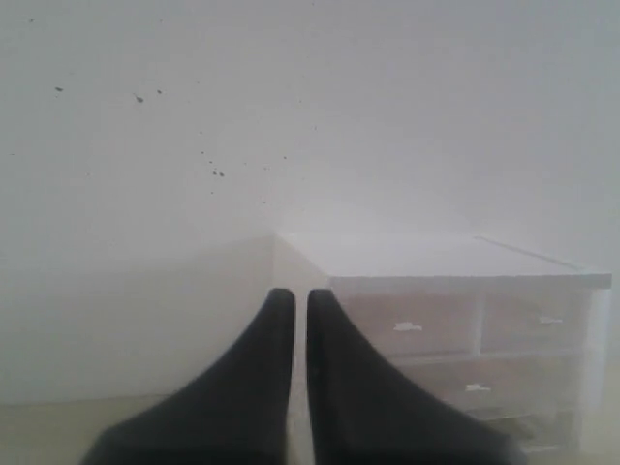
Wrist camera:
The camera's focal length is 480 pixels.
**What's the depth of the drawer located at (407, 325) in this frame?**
19.9 inches

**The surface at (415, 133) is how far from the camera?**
26.1 inches

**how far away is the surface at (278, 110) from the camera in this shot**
24.1 inches

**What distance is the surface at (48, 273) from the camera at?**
22.5 inches

